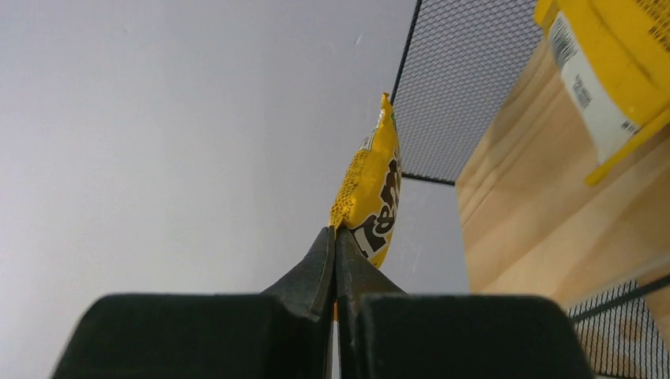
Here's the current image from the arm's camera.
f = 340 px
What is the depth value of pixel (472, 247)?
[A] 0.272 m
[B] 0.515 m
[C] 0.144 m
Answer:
A
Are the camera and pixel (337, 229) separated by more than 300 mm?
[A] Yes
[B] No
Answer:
B
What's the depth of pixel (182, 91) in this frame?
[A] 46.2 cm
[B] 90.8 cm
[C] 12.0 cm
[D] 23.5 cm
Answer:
A
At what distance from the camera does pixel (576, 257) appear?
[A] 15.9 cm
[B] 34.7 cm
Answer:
A
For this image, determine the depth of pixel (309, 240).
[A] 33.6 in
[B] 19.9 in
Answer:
B
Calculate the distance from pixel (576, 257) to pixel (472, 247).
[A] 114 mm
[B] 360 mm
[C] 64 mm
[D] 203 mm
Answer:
A
